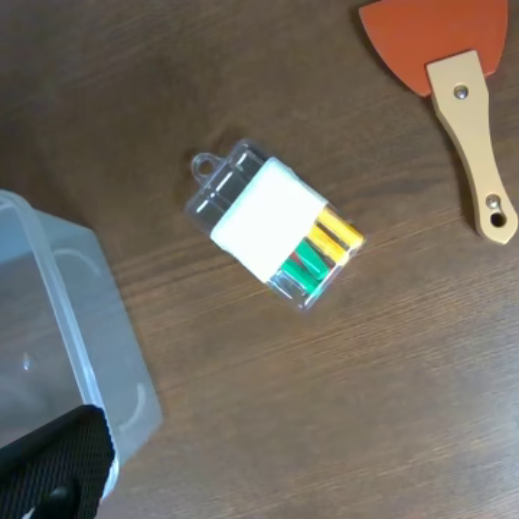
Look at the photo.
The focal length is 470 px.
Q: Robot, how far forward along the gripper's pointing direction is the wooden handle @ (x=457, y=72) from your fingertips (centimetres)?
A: 26.6 centimetres in the pointing direction.
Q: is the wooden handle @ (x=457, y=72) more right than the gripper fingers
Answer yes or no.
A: yes
